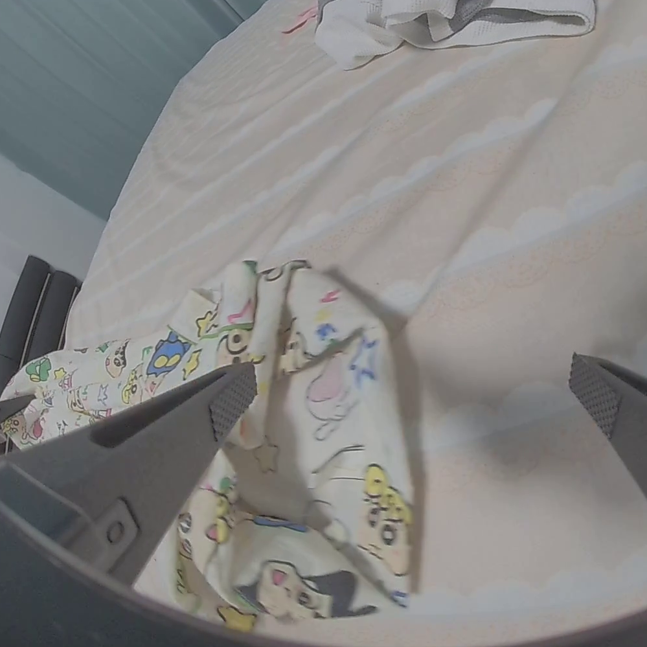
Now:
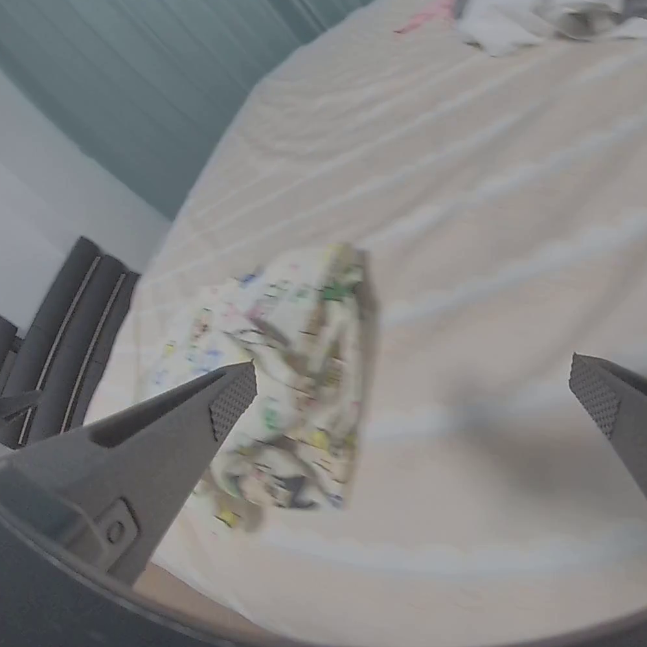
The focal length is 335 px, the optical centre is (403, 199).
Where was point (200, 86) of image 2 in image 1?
[128, 90]
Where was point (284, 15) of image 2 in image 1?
[202, 12]
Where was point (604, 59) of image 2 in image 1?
[433, 76]
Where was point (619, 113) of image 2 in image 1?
[422, 152]
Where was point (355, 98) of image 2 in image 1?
[233, 116]
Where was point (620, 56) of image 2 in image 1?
[451, 70]
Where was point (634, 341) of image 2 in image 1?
[357, 438]
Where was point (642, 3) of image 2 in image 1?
[482, 3]
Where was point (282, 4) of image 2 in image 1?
[200, 0]
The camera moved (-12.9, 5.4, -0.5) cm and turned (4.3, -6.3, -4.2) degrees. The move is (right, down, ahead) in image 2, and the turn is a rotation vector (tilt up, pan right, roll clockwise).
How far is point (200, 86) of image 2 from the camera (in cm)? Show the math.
Match in image 1: (128, 90)
Lens distortion: too large to triangulate
Depth by eye: about 153.6 cm
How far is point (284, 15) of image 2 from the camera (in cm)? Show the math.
Match in image 1: (202, 12)
Lens distortion: too large to triangulate
Depth by eye: about 135.5 cm
